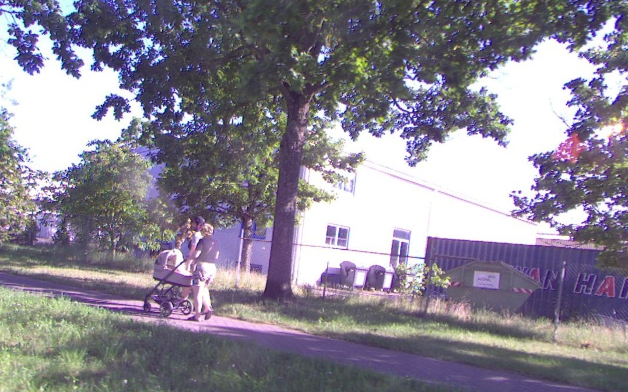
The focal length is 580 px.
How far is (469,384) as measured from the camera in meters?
7.05

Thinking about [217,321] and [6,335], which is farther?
[217,321]

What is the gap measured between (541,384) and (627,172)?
6510mm

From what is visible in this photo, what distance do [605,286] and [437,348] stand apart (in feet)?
50.4

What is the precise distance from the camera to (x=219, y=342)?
23.6ft

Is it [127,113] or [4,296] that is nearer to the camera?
[4,296]

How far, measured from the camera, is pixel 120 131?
3923 cm

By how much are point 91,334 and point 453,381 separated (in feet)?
15.3

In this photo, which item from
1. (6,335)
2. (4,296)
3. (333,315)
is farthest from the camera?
(333,315)

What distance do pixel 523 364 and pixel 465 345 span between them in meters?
1.41

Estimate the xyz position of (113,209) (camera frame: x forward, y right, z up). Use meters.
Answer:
(23.80, -8.46, -0.53)

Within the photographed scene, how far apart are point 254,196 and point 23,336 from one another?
14262 millimetres

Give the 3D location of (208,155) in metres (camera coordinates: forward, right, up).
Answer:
(15.61, -2.87, 1.03)

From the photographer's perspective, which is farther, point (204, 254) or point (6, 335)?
point (204, 254)

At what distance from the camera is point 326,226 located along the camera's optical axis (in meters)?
29.0

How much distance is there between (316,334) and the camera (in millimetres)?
9647

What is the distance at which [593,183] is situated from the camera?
14129mm

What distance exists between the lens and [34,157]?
19635mm

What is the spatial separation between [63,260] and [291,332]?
13.8 m

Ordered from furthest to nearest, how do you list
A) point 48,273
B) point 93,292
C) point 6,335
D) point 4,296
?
1. point 48,273
2. point 93,292
3. point 4,296
4. point 6,335

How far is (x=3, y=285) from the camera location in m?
11.7

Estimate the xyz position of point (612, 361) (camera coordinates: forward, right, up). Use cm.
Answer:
(1099, 562, -303)

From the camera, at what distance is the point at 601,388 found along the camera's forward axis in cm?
780
